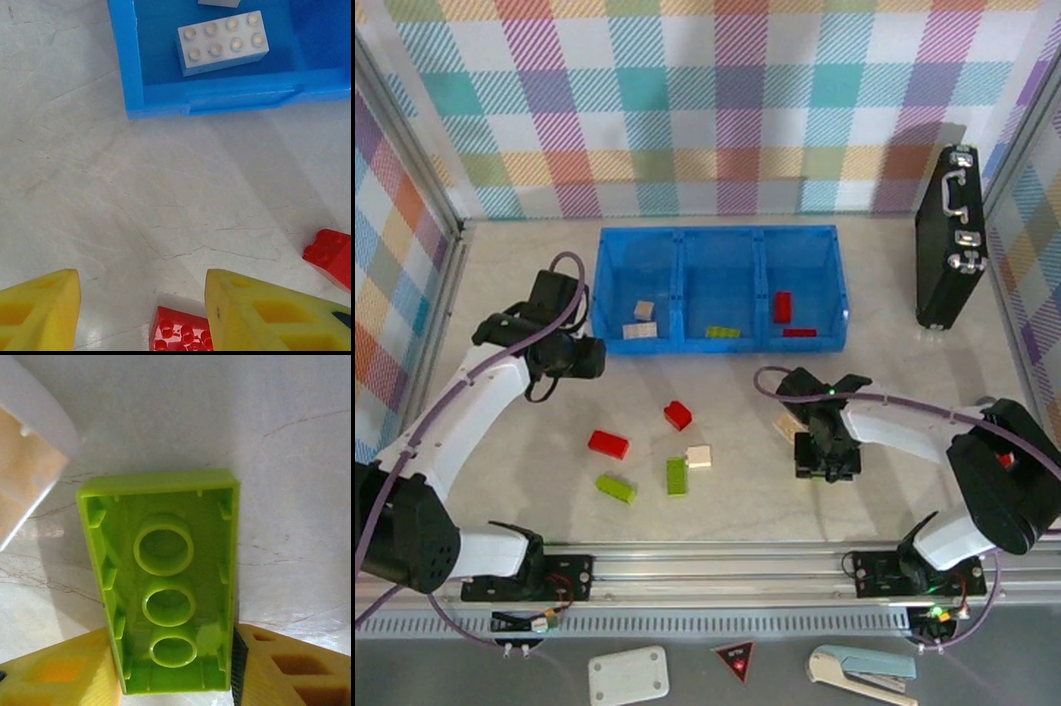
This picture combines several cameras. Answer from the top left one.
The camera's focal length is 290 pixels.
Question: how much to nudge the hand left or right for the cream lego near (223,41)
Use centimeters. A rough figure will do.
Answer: right: 6 centimeters

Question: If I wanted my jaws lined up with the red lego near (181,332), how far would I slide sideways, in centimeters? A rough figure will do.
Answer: right: 3 centimeters

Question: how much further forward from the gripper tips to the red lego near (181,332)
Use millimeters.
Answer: approx. 73 millimeters

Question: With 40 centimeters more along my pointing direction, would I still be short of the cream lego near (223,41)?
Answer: no

